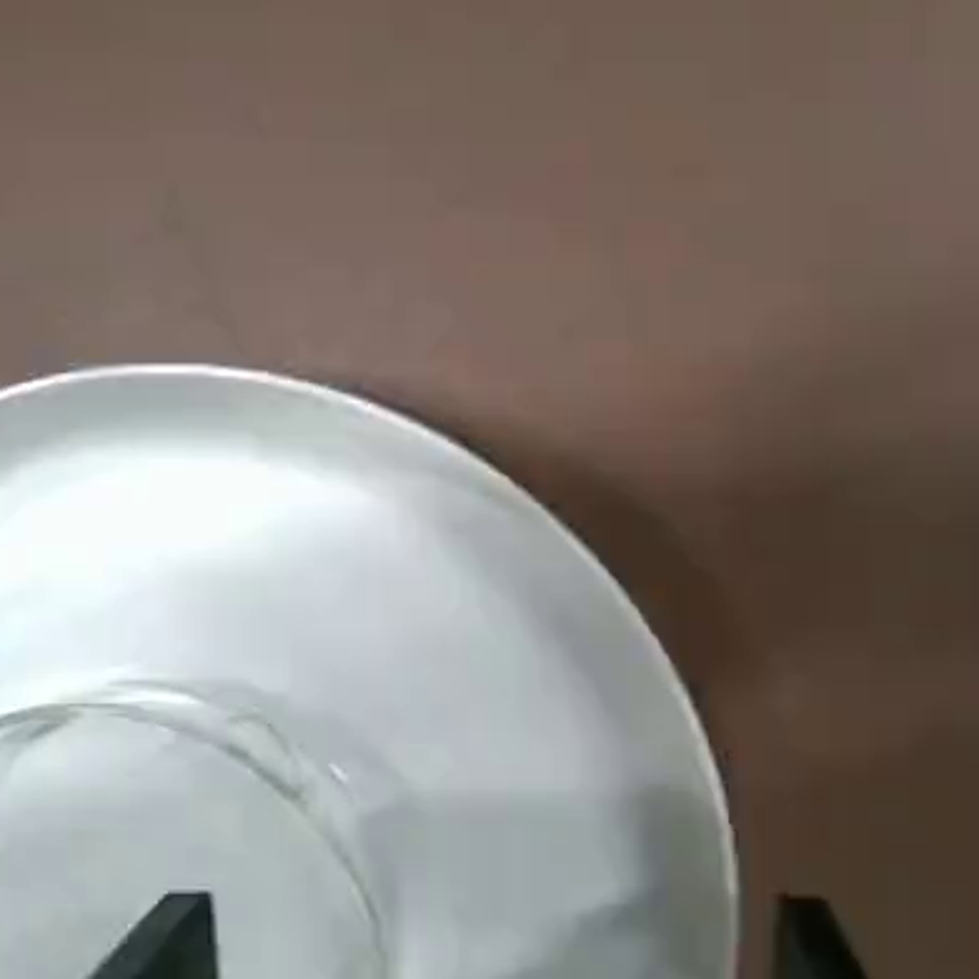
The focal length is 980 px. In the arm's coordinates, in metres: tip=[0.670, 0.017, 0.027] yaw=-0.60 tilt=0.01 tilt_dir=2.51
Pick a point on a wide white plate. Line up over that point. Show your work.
Wide white plate: pixel (123, 522)
Going straight down, the gripper lands at: (508, 874)
Gap right in the image ≈ -0.065 m
Gap up in the image ≈ 0.062 m
Image right, in the arm's axes = (cos(yaw), sin(yaw)) = (cos(-0.60), sin(-0.60)) = (0.825, -0.565)
Image up, in the arm's axes = (-sin(yaw), cos(yaw)) = (0.565, 0.825)
Move = gap right × image right + gap up × image up = -0.065 × (0.825, -0.565) + 0.062 × (0.565, 0.825) = (-0.019, 0.088) m
Target = tip + move = (0.670, 0.017) + (-0.019, 0.088) = (0.651, 0.105) m
Distance to move = √((-0.019)² + 0.088²) = 0.090 m
Lined up already (within 0.02 m)? 0.090 ≥ 0.02, so no
